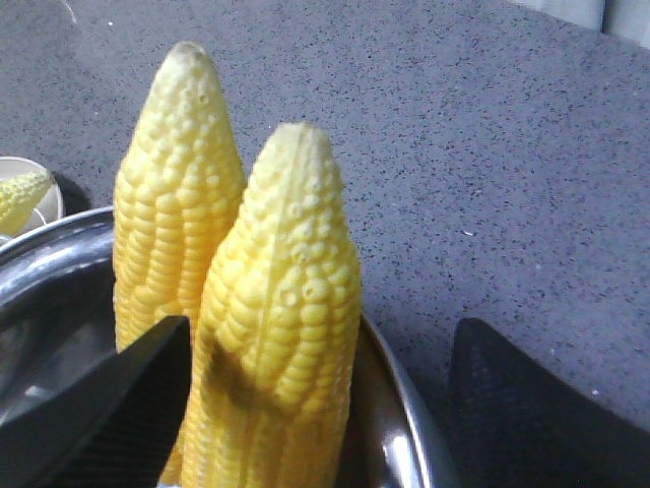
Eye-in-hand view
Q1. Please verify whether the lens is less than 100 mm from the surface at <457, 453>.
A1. no

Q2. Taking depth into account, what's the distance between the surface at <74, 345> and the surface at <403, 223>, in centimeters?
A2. 21.4 cm

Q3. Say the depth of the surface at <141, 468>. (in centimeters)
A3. 9.3 cm

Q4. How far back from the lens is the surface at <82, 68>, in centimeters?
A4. 55.0 cm

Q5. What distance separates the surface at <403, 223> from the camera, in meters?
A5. 0.349 m

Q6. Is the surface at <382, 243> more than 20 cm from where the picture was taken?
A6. yes

